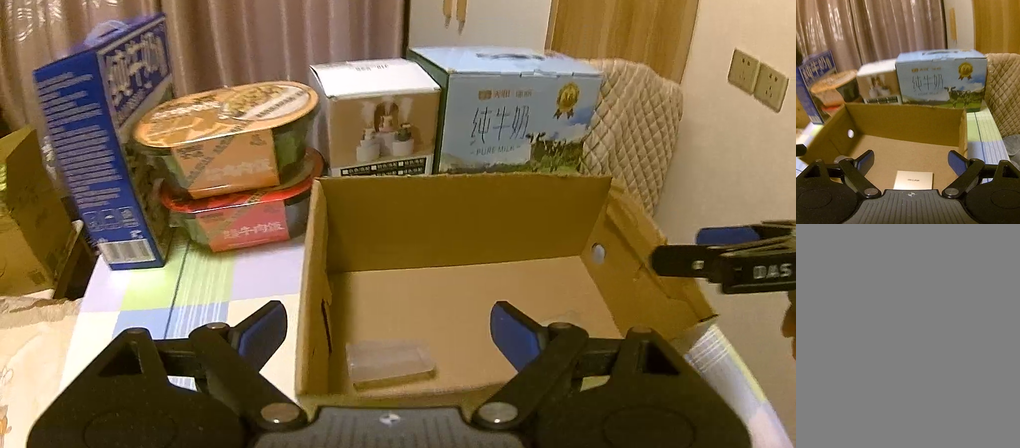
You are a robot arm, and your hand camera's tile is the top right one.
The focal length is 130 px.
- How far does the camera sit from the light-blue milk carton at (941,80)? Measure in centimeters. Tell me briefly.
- The light-blue milk carton at (941,80) has a depth from the camera of 38.6 cm.
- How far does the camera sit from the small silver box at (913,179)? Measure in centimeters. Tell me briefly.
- The small silver box at (913,179) has a depth from the camera of 28.6 cm.
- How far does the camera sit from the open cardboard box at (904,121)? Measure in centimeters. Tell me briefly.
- The open cardboard box at (904,121) has a depth from the camera of 34.4 cm.
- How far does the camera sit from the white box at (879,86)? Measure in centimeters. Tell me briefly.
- The white box at (879,86) has a depth from the camera of 41.6 cm.
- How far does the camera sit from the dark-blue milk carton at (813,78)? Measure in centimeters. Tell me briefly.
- The dark-blue milk carton at (813,78) has a depth from the camera of 45.0 cm.
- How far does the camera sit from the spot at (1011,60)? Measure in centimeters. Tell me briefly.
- The spot at (1011,60) has a depth from the camera of 39.9 cm.
